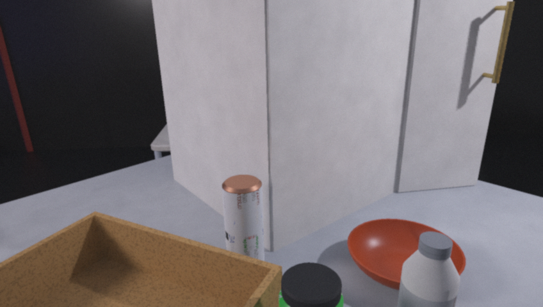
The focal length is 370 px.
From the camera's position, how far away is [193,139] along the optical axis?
0.68m

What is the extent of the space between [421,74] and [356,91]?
15.4 cm

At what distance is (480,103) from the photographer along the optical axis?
691mm

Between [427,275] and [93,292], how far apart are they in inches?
16.05

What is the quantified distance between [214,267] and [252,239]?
0.212 feet

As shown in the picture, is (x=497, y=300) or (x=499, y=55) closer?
(x=497, y=300)

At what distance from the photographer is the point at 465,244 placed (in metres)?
0.57

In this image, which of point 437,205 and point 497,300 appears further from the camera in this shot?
point 437,205

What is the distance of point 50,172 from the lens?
8.198 feet

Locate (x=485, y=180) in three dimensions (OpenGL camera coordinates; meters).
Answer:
(1.313, -0.163, -2.255)

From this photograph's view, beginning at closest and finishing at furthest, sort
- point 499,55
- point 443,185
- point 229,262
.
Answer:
point 229,262 → point 499,55 → point 443,185

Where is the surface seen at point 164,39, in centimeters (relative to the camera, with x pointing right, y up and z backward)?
(-20.0, 21.2, -68.4)

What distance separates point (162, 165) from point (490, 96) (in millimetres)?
718

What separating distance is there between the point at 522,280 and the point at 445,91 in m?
0.34

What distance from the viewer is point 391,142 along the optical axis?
0.68 m

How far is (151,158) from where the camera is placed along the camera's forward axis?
270.0 centimetres

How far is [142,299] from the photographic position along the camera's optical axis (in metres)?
0.47

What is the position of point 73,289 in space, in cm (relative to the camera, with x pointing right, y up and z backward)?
(-26.2, -18.0, -48.6)

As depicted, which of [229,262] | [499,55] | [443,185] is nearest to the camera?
[229,262]

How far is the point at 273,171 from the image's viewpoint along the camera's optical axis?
51.3 cm

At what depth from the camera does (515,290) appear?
18.59 inches

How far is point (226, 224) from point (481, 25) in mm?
551

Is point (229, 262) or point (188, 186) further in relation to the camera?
point (188, 186)
